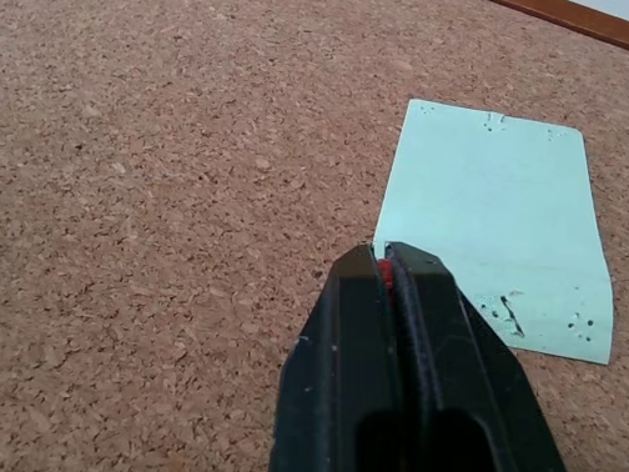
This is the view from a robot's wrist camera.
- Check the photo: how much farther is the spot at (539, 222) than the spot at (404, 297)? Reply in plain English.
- The camera's distance to the spot at (539, 222) is greater than its distance to the spot at (404, 297) by 3.7 cm.
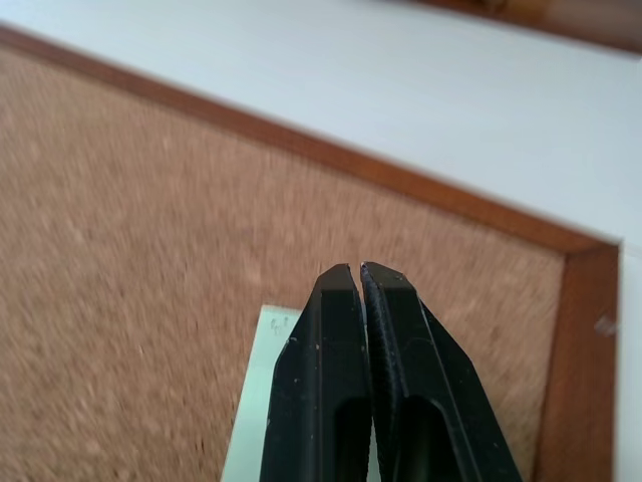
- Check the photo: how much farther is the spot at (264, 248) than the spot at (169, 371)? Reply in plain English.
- The camera's distance to the spot at (264, 248) is greater than its distance to the spot at (169, 371) by 3.0 cm.
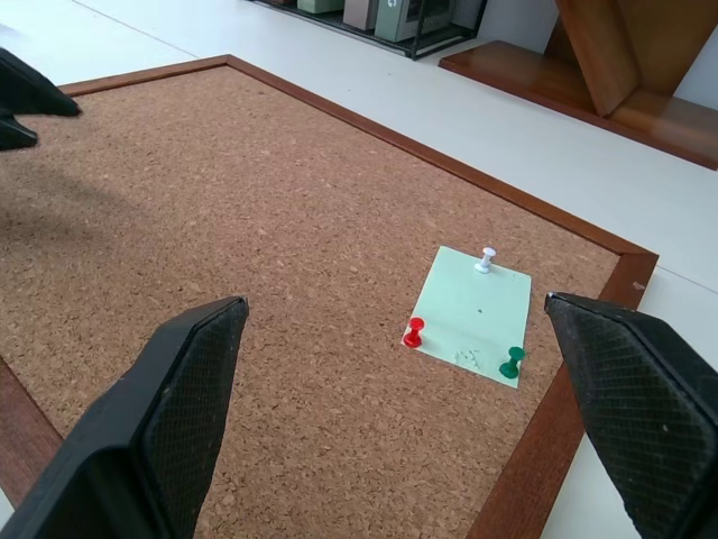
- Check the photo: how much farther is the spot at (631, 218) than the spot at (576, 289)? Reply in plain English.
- The camera's distance to the spot at (631, 218) is greater than its distance to the spot at (576, 289) by 8.4 cm.
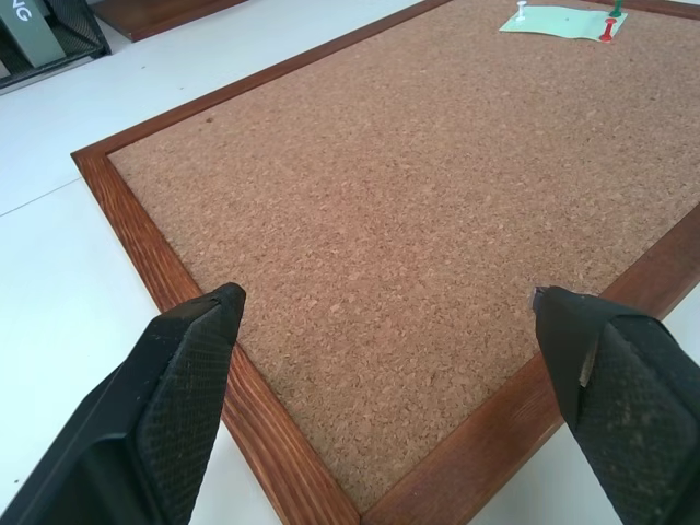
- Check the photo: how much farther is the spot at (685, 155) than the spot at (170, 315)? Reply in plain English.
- The camera's distance to the spot at (685, 155) is greater than its distance to the spot at (170, 315) by 11.5 cm.
